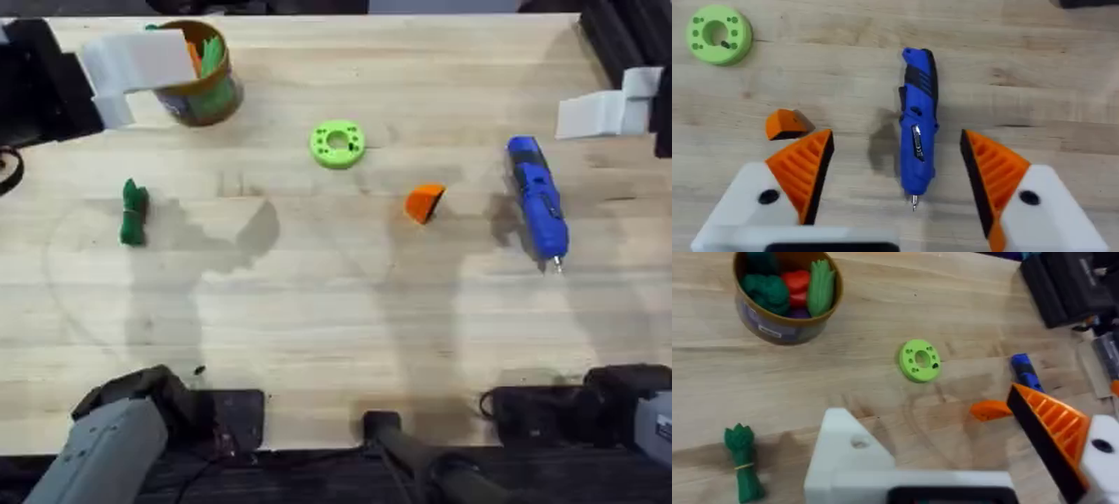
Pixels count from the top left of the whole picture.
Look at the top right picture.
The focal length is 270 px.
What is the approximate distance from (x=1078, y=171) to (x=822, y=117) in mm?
394

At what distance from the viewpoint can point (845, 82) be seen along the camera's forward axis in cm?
41.0

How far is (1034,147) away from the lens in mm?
407

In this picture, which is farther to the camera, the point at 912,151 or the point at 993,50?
the point at 993,50

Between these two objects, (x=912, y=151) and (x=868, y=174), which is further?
(x=868, y=174)

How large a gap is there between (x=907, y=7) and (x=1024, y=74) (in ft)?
0.671

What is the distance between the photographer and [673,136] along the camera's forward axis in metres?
0.413

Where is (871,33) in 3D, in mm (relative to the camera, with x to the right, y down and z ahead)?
(-37, -142, 410)

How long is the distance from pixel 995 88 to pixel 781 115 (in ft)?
1.011

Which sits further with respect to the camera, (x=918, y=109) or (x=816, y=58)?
(x=816, y=58)

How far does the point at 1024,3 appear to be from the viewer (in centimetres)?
40.7

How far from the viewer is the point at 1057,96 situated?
1.333ft

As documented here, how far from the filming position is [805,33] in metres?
0.411

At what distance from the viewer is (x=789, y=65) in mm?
411

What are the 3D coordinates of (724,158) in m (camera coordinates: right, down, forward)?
(-0.260, 0.049, 0.412)

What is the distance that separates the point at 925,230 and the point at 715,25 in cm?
44.1

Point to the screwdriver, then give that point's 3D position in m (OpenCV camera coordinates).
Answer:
(917, 126), at (0.029, 0.000, 0.366)

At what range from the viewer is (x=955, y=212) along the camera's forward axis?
1.337 ft
